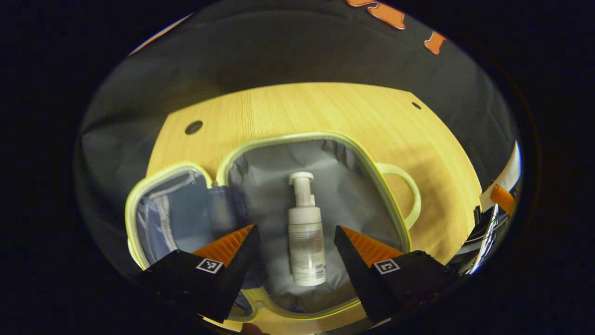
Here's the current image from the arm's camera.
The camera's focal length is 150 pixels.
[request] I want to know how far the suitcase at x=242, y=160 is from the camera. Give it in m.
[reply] 0.226 m.
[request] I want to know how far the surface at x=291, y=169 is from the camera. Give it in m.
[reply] 0.257 m.
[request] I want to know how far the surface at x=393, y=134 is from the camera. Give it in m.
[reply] 0.333 m.
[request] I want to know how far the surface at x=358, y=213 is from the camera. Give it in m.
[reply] 0.210 m.
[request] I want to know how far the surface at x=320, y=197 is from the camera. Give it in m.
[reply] 0.236 m.
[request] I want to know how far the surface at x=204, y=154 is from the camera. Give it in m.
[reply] 0.280 m.
